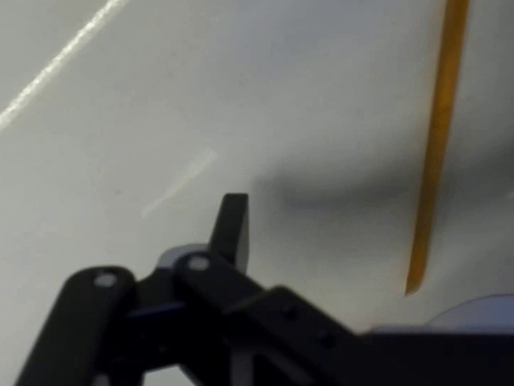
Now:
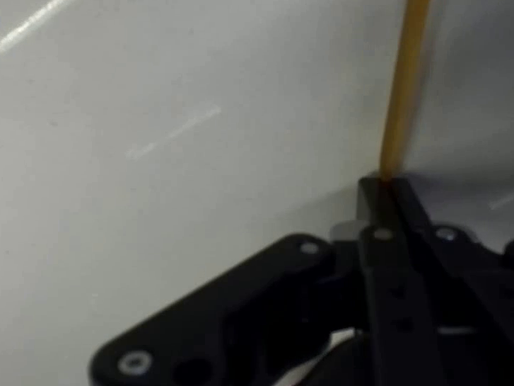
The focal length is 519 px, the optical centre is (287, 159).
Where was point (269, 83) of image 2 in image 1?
[316, 118]
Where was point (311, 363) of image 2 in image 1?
on the gripper
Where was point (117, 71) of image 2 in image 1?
[174, 133]
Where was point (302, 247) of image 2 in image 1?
on the gripper
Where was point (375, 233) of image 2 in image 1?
on the gripper
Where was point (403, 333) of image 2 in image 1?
on the gripper
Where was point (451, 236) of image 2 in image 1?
on the gripper
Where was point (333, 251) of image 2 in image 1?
on the gripper
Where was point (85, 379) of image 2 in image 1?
on the gripper
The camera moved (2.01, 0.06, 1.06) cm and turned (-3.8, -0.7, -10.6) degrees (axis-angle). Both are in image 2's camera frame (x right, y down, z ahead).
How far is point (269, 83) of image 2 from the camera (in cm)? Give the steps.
Same point in image 1: (316, 118)
Lens distortion: small
With the camera's turn undone = (316, 118) rotated by (3.8, 0.7, 10.6) degrees = (333, 90)
Shift in x = 333 - 269 = 64 px
Pixels from centre = 333 - 287 = 46 px
Depth = (focal length * move right - pixels from centre * move ahead) / shift = (519 * 2.01 - 46 * 1.06) / 64 = (1043.19 - 48.76) / 64 = 994.43 / 64 = 15.5 cm
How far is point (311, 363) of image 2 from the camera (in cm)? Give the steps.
Same point in image 1: it moves with the camera, so can't triangulate
Estimated depth ≈ 12.1 cm
